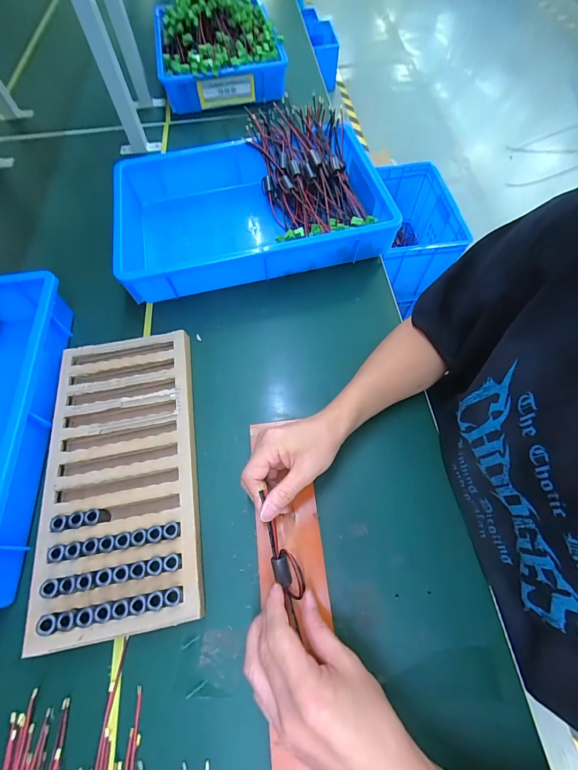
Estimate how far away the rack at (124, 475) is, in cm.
41.9
